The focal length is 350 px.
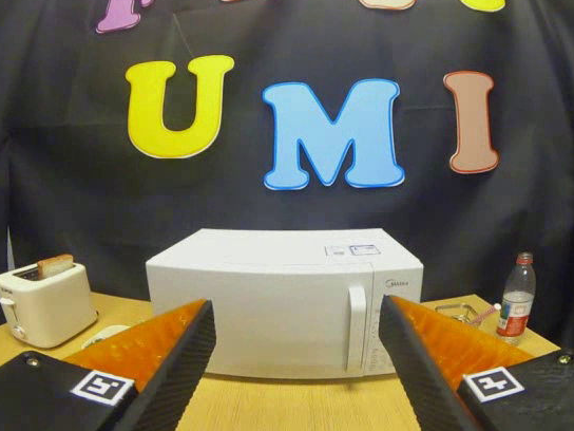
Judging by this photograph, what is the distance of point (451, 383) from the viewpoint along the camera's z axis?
8.1 centimetres

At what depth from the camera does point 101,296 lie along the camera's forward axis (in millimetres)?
825

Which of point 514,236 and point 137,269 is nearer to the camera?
point 514,236

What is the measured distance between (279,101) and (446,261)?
62.1cm

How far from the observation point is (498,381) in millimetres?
69

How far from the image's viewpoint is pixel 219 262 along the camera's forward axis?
0.487m

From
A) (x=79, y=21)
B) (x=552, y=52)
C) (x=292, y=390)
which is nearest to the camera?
(x=292, y=390)

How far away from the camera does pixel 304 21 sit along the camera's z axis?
77.1cm

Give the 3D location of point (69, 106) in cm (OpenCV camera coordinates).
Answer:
(-65.1, -33.9, 82.6)

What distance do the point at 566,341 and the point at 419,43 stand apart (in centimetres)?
101.2

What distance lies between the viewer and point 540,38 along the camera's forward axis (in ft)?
2.122

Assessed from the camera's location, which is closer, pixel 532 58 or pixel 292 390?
pixel 292 390

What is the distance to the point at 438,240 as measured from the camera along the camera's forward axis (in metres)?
0.797

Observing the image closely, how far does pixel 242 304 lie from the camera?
1.521 feet

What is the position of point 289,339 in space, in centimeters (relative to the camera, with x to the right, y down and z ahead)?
(0.2, 20.8, 47.5)

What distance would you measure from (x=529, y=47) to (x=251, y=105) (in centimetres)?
80.2

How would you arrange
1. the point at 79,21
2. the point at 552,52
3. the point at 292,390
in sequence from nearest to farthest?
the point at 292,390, the point at 552,52, the point at 79,21

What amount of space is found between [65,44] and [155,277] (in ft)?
3.100

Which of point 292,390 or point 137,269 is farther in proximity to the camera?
point 137,269

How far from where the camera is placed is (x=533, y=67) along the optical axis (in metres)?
0.674

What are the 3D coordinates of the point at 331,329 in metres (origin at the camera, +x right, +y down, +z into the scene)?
(0.061, 0.187, 0.467)

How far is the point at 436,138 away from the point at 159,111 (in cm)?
71.1

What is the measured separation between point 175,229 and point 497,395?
859mm
